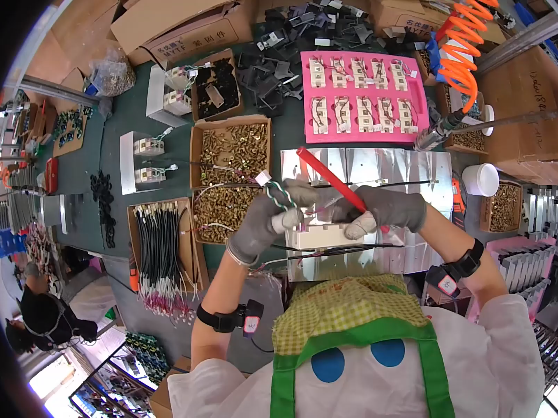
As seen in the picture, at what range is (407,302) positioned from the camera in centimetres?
24.6

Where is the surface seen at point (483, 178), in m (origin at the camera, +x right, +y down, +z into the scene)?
(0.560, -0.087, 0.387)

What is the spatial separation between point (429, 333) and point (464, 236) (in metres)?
0.167

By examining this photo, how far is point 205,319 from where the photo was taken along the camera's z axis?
304mm

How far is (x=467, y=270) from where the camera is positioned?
219 mm

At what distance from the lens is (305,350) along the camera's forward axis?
19.3 centimetres

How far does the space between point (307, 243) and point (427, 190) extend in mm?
404

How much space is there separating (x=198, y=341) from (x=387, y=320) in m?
0.300

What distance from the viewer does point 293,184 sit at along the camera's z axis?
11.57 inches

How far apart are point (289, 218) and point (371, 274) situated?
13.91 inches

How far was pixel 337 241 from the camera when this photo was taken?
263mm

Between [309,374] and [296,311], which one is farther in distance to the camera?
[296,311]

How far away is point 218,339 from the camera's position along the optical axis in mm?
312

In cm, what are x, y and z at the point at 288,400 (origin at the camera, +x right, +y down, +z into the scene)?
(0.1, 18.0, 14.1)

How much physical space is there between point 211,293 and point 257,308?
86 millimetres

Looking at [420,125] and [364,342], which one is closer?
[364,342]

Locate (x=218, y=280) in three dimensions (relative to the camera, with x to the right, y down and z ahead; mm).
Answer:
(-93, 107, 301)

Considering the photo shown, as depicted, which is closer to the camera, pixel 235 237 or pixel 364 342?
pixel 364 342

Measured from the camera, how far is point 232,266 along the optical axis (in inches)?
11.88

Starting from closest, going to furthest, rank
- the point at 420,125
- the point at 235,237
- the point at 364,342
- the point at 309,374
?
the point at 309,374 < the point at 364,342 < the point at 235,237 < the point at 420,125

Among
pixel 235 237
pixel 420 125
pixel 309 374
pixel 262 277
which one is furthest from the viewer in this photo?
pixel 262 277

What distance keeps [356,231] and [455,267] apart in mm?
183

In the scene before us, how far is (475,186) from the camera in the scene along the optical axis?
440 millimetres
